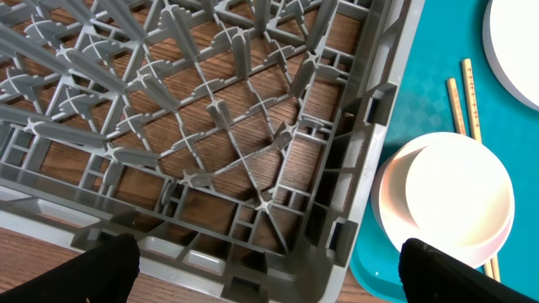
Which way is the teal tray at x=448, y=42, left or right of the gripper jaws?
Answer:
right
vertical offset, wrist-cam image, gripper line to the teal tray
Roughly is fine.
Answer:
5 cm up
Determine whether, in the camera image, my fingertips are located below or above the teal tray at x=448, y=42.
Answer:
below
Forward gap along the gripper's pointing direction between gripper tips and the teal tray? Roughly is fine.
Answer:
~24 cm
